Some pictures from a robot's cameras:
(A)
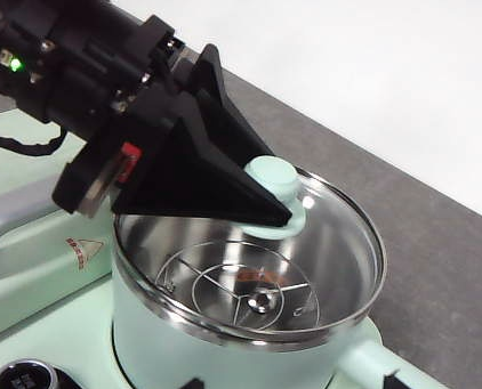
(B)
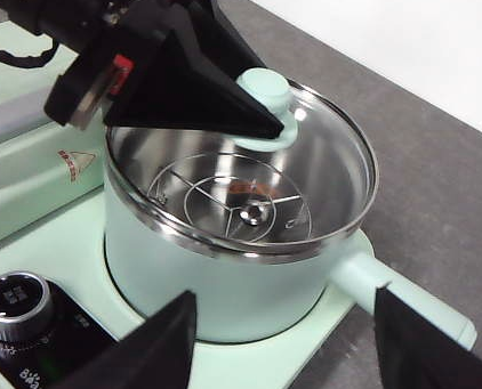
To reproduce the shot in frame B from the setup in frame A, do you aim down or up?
down
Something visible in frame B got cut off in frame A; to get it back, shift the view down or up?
down
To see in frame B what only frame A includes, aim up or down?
up
